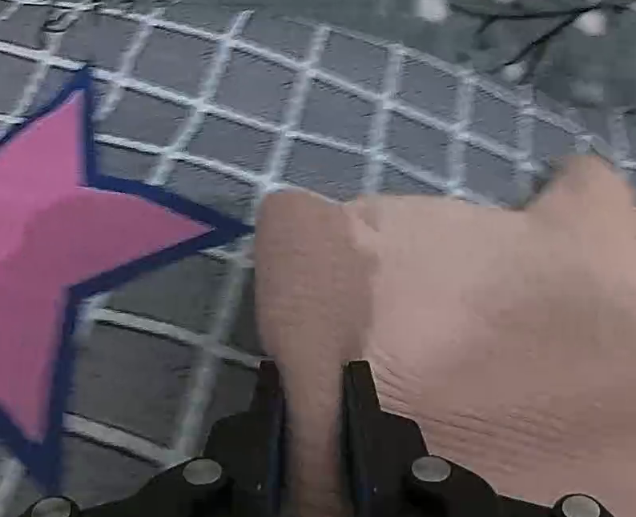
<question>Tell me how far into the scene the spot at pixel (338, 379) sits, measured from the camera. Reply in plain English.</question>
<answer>4.6 inches from the camera.</answer>
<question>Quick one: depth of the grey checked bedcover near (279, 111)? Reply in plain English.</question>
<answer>It's 8.9 inches away.</answer>
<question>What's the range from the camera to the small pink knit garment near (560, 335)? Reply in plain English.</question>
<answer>Maybe 6.5 inches.</answer>
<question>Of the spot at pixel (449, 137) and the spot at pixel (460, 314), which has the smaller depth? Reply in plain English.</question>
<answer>I'd say the spot at pixel (460, 314).</answer>
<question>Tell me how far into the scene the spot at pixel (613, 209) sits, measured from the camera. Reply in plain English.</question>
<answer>The camera is 8.4 inches from the spot at pixel (613, 209).</answer>
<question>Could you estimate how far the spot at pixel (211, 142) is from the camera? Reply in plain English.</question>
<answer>It's 8.2 inches away.</answer>
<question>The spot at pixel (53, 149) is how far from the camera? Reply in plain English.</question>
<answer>7.4 inches, roughly.</answer>
